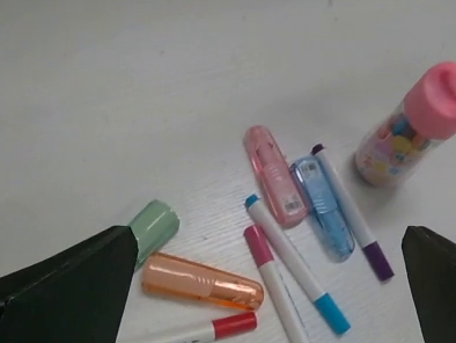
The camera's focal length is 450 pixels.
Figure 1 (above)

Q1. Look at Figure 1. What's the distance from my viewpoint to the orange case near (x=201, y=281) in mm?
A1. It's 311mm away.

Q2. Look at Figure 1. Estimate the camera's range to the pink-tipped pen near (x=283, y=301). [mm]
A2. It's roughly 316mm from the lens.

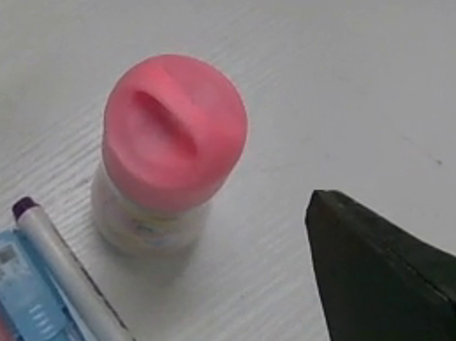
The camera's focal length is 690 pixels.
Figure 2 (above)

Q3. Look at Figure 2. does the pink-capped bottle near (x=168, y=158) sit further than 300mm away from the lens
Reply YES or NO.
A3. NO.

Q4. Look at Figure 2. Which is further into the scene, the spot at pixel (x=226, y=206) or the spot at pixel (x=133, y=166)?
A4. The spot at pixel (x=226, y=206), I'd say.

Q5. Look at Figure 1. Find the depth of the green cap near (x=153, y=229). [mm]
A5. 326mm.

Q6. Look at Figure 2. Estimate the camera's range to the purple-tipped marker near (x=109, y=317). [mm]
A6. Somewhere near 284mm.

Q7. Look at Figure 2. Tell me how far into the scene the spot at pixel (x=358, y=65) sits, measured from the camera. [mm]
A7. I'd estimate 351mm.

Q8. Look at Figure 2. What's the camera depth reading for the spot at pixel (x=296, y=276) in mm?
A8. It's 314mm away.

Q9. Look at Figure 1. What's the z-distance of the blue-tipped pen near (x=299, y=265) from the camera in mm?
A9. The blue-tipped pen near (x=299, y=265) sits about 329mm away.

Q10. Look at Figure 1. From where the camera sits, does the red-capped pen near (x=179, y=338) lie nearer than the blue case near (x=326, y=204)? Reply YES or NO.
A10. YES.

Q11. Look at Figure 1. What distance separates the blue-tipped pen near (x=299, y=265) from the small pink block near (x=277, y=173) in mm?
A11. It comes to 74mm.

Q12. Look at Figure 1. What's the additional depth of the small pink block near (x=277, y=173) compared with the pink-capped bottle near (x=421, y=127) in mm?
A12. Close to 72mm.

